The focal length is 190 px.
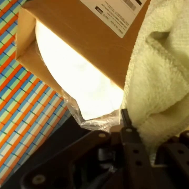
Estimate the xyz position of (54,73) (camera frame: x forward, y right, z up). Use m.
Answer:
(0.502, -0.105, 0.054)

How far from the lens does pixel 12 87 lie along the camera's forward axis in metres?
0.758

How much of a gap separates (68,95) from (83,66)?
173 mm

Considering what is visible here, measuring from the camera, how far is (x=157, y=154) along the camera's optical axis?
4.58 inches

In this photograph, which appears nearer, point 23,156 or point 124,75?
point 124,75

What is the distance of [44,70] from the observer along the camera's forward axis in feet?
1.805

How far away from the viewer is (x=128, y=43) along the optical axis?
350 millimetres

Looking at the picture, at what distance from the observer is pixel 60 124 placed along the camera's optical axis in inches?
33.32

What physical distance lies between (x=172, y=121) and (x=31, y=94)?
0.739 metres

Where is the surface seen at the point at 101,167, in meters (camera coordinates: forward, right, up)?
(0.122, 0.005, -0.046)

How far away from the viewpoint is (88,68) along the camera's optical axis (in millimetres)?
400

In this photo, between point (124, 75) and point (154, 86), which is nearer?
point (154, 86)

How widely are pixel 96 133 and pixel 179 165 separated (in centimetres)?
5.1

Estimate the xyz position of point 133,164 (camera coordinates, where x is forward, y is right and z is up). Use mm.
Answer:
(87, 18, -32)

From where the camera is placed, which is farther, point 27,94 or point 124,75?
point 27,94

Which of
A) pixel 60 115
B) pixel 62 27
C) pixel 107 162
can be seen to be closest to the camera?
pixel 107 162

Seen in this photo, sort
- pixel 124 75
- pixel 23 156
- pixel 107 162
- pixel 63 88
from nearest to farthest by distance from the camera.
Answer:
1. pixel 107 162
2. pixel 124 75
3. pixel 63 88
4. pixel 23 156

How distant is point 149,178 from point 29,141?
0.775 meters

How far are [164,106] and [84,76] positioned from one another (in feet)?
1.057

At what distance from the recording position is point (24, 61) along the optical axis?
20.40 inches

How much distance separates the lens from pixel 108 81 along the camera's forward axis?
1.309 feet

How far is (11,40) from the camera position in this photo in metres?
0.758

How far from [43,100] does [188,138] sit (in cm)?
75.1
